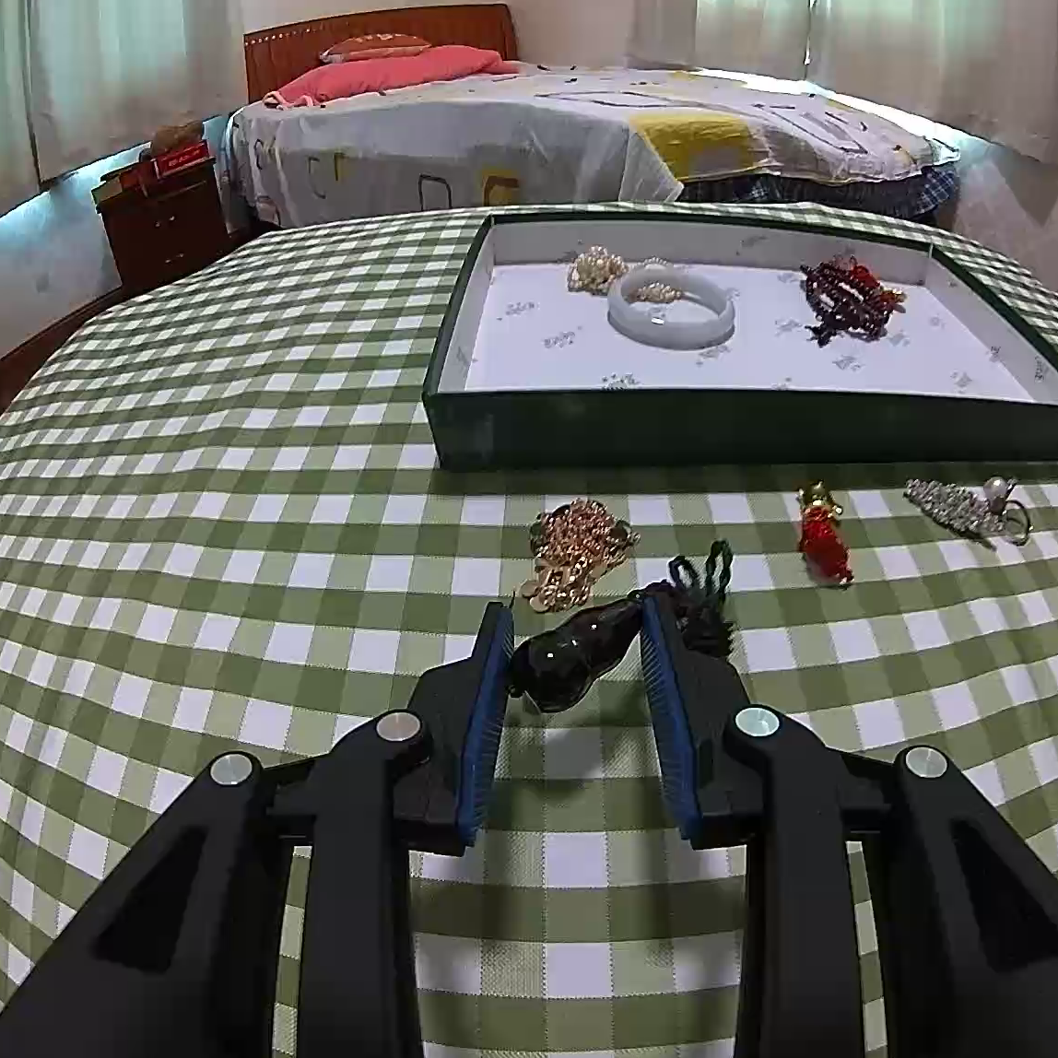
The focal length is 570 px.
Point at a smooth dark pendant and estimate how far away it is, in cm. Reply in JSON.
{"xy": [552, 668], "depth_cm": 11.0}
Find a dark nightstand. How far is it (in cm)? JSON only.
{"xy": [163, 228], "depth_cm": 143.2}
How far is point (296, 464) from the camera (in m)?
0.213
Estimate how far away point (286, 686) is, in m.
0.142
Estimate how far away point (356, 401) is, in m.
0.245
